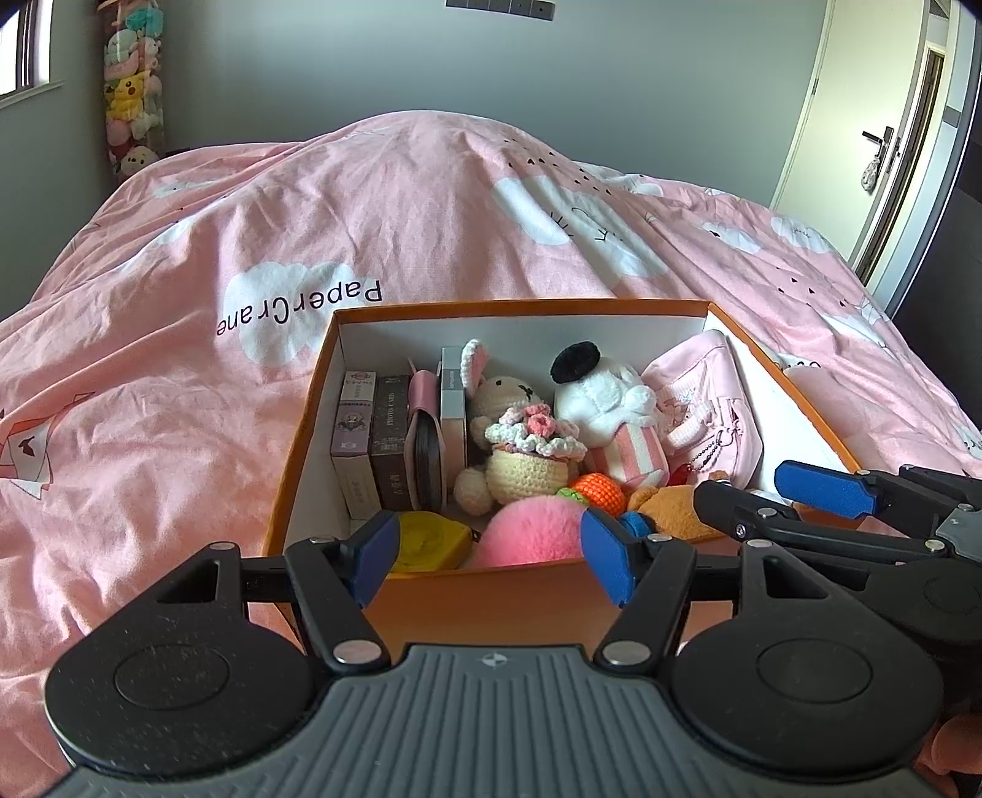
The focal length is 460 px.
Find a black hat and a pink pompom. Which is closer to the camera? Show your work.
Black hat: pixel (577, 358), depth ≈ 31.9 cm
Pink pompom: pixel (540, 527), depth ≈ 22.1 cm
Depths: 22.1 < 31.9
Answer: pink pompom
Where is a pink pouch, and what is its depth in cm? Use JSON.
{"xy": [711, 433], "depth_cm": 30.2}
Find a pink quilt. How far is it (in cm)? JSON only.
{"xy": [158, 361], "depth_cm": 33.9}
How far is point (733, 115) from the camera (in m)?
1.720
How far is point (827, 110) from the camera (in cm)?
148.1
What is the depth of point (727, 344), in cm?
32.1
